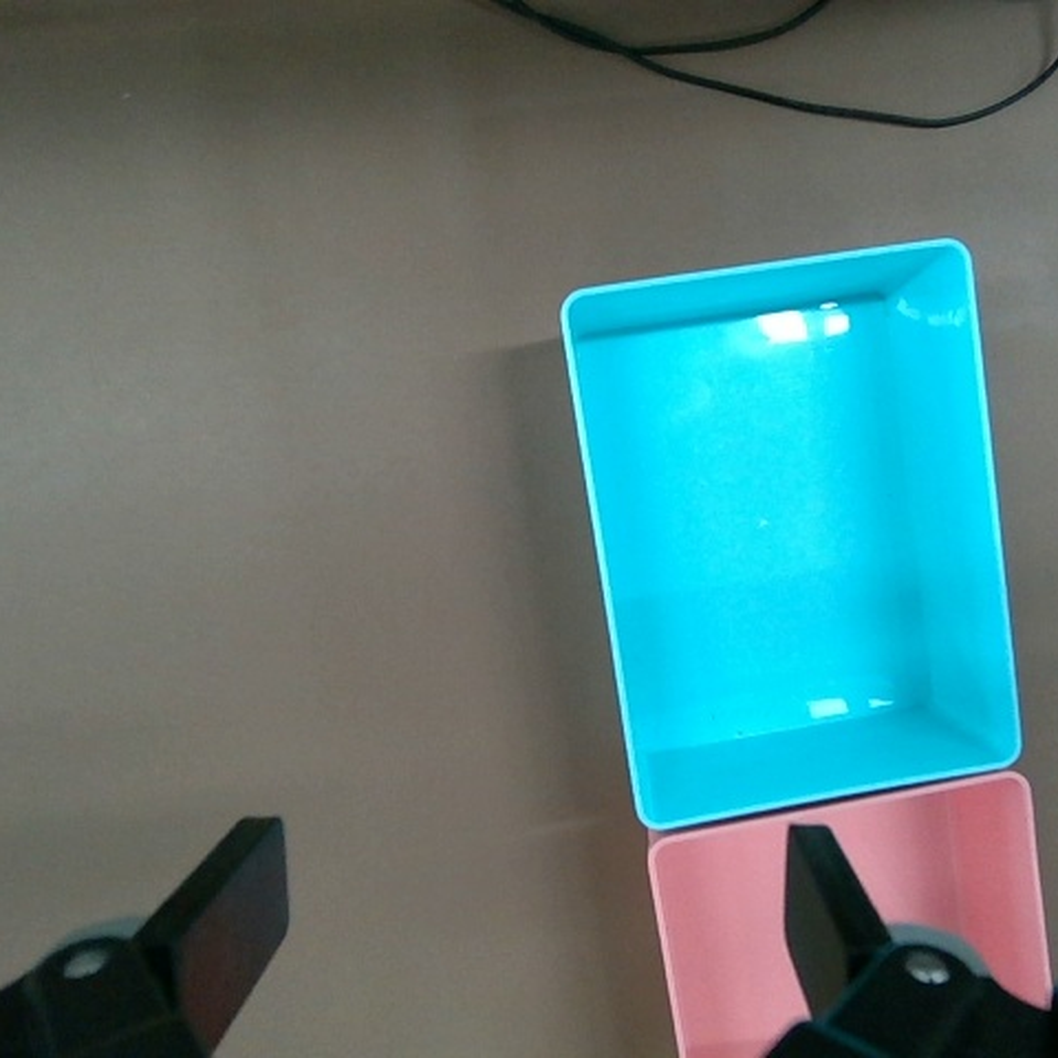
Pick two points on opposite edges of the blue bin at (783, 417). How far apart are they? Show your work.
True size ≈ 25.2 cm
Opposite edges: (601, 562), (996, 506)
Apparent size = √((996 − 601)² + (562 − 506)²) = 399 px
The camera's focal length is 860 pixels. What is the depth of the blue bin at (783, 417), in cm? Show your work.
Distance = focal length × true size ÷ apparent size = 860 × 25.2 ÷ 399 = 54.3 cm
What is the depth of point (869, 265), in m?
0.510
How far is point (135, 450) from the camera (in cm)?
56.4
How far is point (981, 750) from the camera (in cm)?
53.4
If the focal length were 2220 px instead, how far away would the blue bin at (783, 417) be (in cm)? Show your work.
Distance = focal length × true size ÷ apparent size = 2220 × 25.2 ÷ 399 = 140.2 cm
